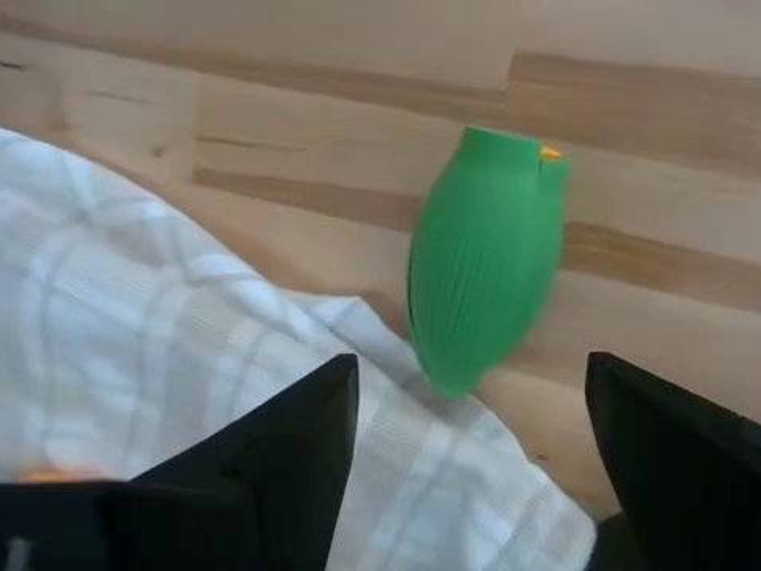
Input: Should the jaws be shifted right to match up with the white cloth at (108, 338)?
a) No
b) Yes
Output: a
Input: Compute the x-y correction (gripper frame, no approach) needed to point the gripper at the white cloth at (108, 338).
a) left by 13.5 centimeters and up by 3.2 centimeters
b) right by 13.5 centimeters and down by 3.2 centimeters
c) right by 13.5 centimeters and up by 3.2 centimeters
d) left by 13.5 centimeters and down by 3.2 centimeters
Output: d
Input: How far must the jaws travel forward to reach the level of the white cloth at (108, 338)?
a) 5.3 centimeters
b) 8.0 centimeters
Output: b
